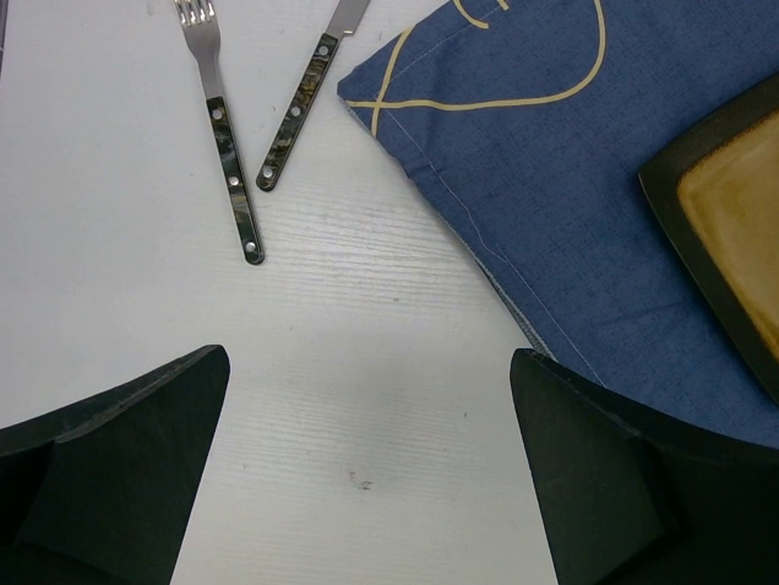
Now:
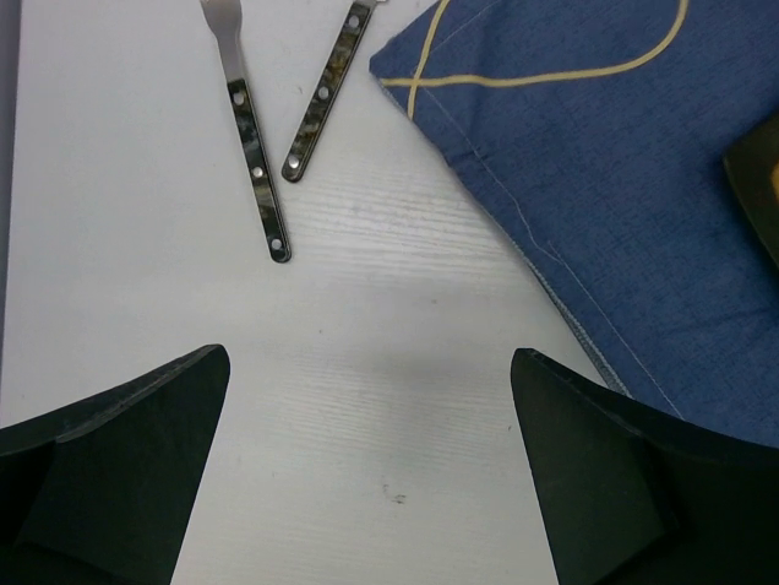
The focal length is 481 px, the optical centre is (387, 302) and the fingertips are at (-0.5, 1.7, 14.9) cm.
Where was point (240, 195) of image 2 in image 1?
[216, 202]
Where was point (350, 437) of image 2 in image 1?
[319, 427]
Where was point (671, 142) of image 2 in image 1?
[597, 161]
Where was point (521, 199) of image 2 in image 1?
[471, 207]
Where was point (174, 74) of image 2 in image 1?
[155, 90]
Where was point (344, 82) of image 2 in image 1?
[314, 103]
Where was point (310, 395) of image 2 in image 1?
[281, 389]
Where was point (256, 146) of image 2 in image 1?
[233, 157]
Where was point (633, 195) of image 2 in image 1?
[567, 205]
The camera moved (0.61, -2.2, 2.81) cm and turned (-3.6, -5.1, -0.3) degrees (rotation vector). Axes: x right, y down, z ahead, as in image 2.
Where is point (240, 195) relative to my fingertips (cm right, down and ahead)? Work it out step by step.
Same point in image 1: (216, 202)
Lens distortion: small
Without the rotation = (216, 202) rotated by (3.6, 5.1, 0.3) degrees = (261, 172)
Shift in y = 172 - 195 = -23 px
Pixels from centre = 172 - 302 = -130 px
Depth = (focal length * move down - pixels from centre * move ahead) / shift = (481 * (-2.2) - (-130) * 2.81) / (-23) = (-1058.2 - (-365.3)) / (-23) = -692.9 / (-23) = 30.1 cm
Right of the camera = (x - centre x) * depth / focal length = (240 - 387) * 30.1 / 481 = -9.2 cm
Down from the camera = (y - centre y) * depth / focal length = (195 - 302) * 30.1 / 481 = -6.7 cm
Offset = (right, down, depth) - fingertips = (-9.2, -6.7, 30.1) - (-0.5, 1.7, 14.9) = (-8.7, -8.4, 15.2) cm
Is that point where the fingertips would close? no
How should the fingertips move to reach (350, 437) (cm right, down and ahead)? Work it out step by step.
Same point in image 1: (319, 427)
Lens distortion: small
Without the rotation = (319, 427) rotated by (3.6, 5.1, 0.3) degrees = (362, 394)
Shift in y = 394 - 437 = -43 px
Pixels from centre = 394 - 302 = 92 px
Depth = (focal length * move down - pixels from centre * move ahead) / shift = (481 * (-2.2) - 92 * 2.81) / (-43) = (-1058.2 - 258.52) / (-43) = -1316.72 / (-43) = 30.6 cm
Right of the camera = (x - centre x) * depth / focal length = (350 - 387) * 30.6 / 481 = -2.4 cm
Down from the camera = (y - centre y) * depth / focal length = (437 - 302) * 30.6 / 481 = 8.6 cm
Offset = (right, down, depth) - fingertips = (-2.4, 8.6, 30.6) - (-0.5, 1.7, 14.9) = (-1.9, 6.9, 15.7) cm
Is that point where the fingertips would close? no
